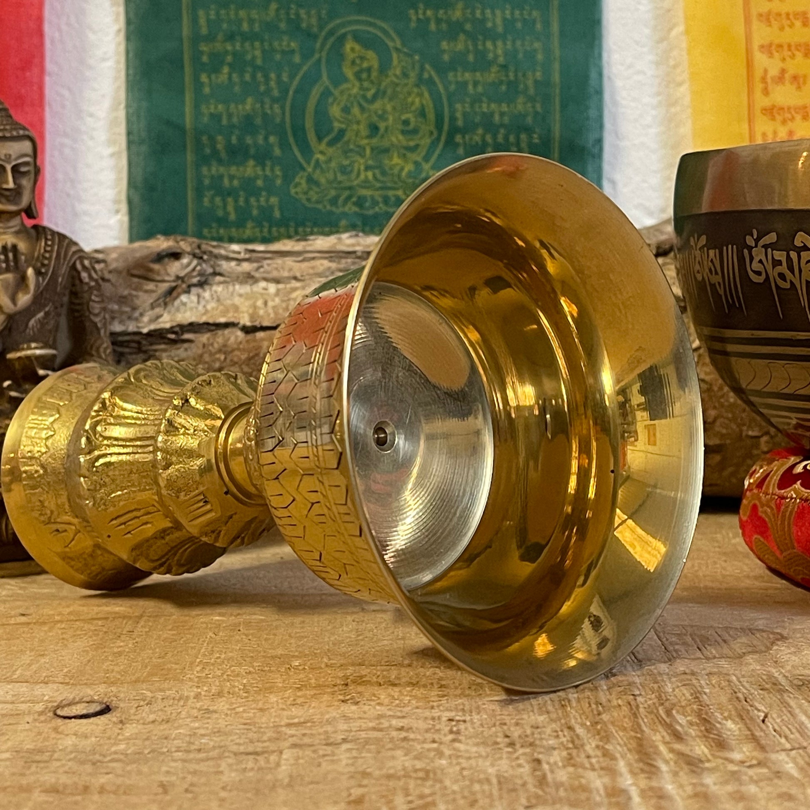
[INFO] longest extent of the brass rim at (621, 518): 3.0 inches
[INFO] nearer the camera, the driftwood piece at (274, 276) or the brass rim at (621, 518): The brass rim
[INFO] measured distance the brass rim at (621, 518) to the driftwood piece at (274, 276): 4.5 inches
